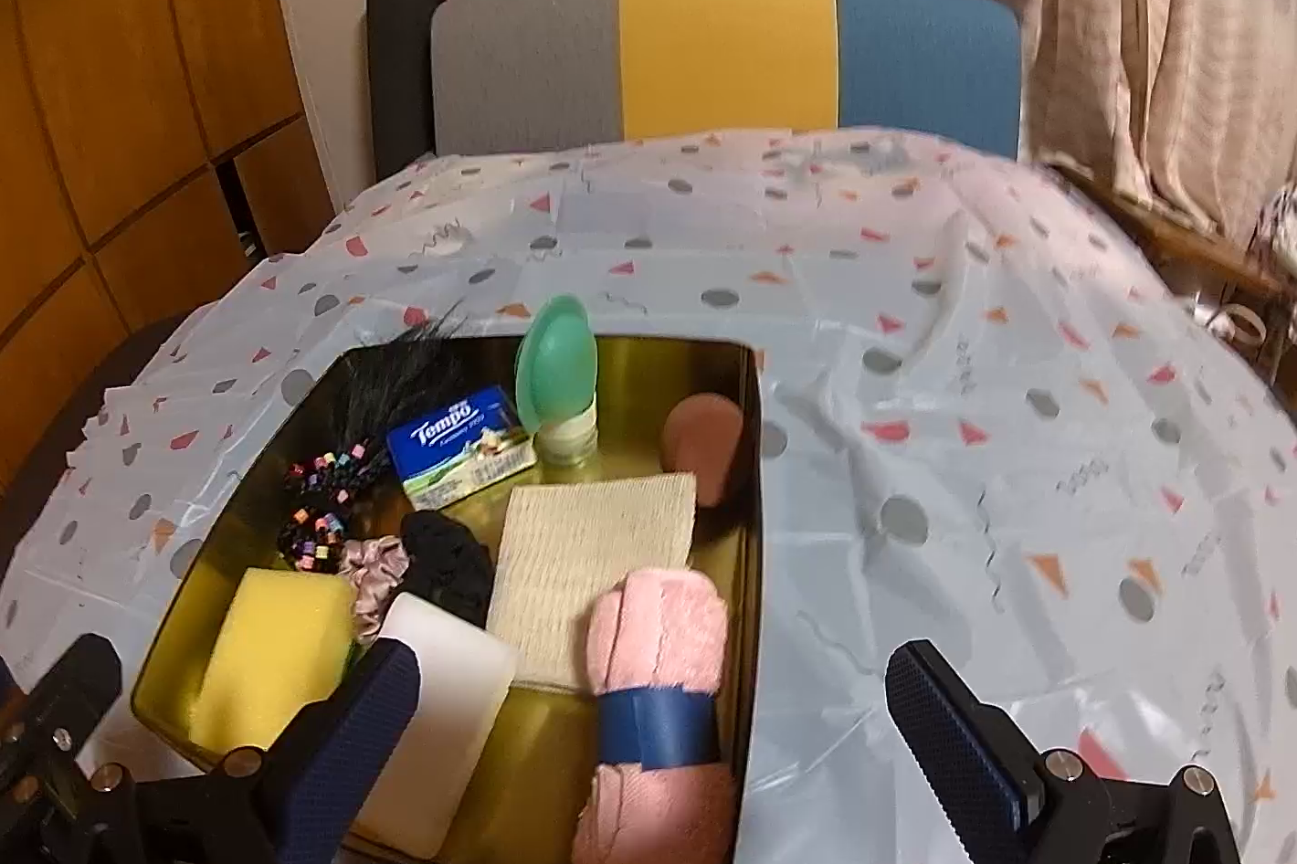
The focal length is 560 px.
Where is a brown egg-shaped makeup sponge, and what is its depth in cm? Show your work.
Pixel: (703, 427)
Edge pixels: (698, 393), (709, 507)
Size in the image = √((709 − 698)² + (507 − 393)²) = 115 px
True size ≈ 5.8 cm
Distance = focal length × true size ÷ size in the image = 560 × 5.8 ÷ 115 = 28.2 cm
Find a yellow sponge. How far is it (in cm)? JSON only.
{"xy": [282, 646], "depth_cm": 21.0}
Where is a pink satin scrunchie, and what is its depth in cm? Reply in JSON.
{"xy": [374, 567], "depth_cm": 23.5}
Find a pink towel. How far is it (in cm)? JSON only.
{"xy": [653, 836], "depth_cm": 15.1}
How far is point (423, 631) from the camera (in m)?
0.201
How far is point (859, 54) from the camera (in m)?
0.713
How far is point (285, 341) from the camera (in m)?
0.463
